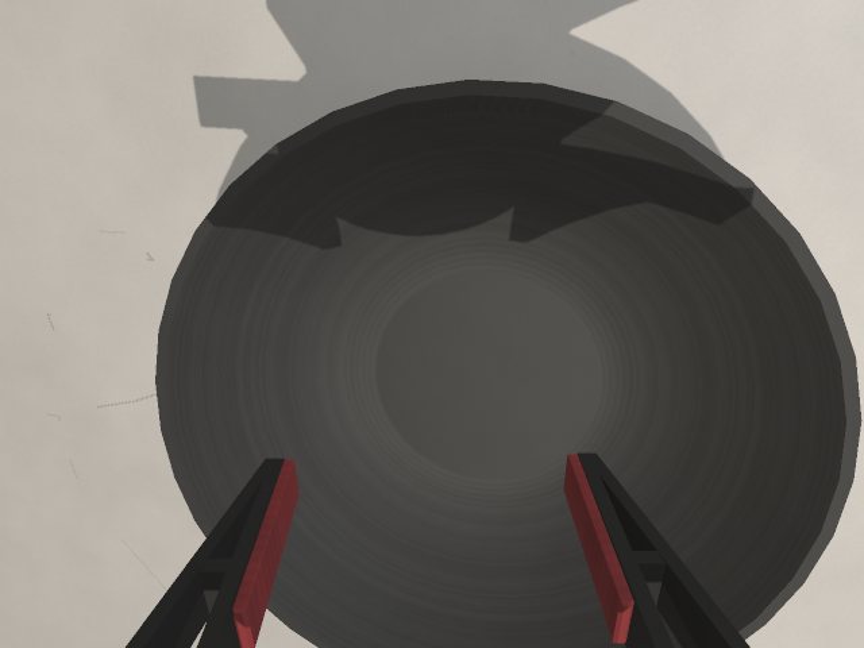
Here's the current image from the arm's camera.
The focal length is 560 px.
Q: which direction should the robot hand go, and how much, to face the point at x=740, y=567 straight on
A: Right: 85 mm, down: 60 mm
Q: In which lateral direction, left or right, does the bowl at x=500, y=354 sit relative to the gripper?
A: Right
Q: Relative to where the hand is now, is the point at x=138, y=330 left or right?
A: Left
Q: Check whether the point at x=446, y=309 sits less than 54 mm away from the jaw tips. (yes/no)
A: No
